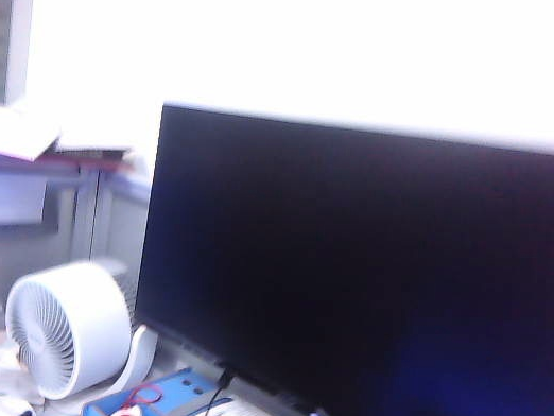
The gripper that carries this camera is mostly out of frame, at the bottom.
- approach-axis distance from the jaw tips to the monitor (inches): 13
- the monitor side relative to gripper (left/right): right
